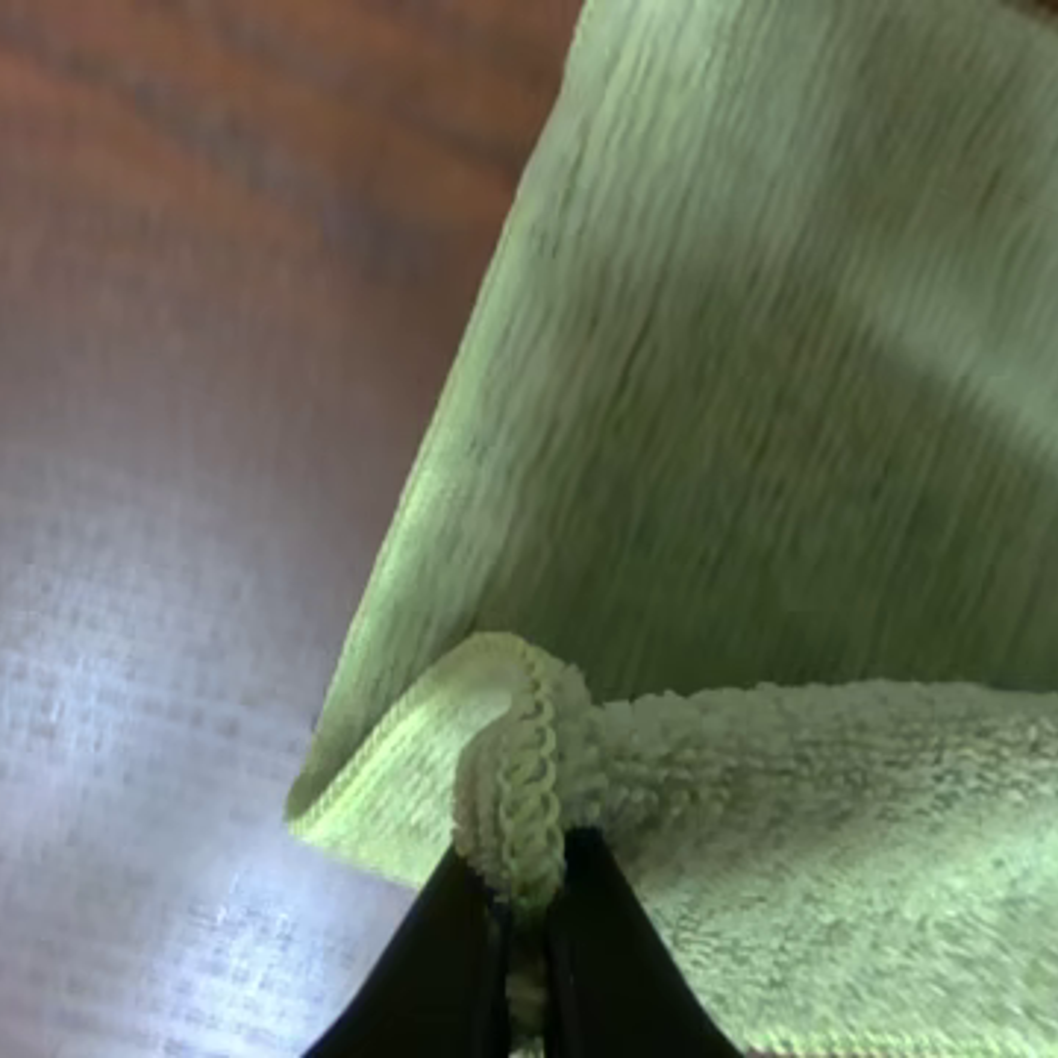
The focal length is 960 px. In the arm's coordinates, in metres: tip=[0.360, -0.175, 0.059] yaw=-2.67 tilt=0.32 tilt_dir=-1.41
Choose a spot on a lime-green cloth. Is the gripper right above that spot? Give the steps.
Lime-green cloth: pixel (944, 398)
Where the gripper would land: (470, 668)
Offset right in the picture: about 0.066 m
Offset up in the picture: about 0.046 m
Picture right, in the arm's axes = (cos(yaw), sin(yaw)) = (cos(-2.67), sin(-2.67)) = (-0.891, -0.454)
Picture up, in the arm's axes = (-sin(yaw), cos(yaw)) = (0.454, -0.891)
Move = offset right * picture right + offset up * picture up = 0.066 * (-0.891, -0.454) + 0.046 * (0.454, -0.891) = (-0.038, -0.071) m
Goal = tip + move = (0.360, -0.175) + (-0.038, -0.071) = (0.322, -0.246) m
Distance to move = sqrt((-0.038)^2 + (-0.071)^2) = 0.081 m
Lined up (within 0.02 m)? 0.081 >= 0.02, so no
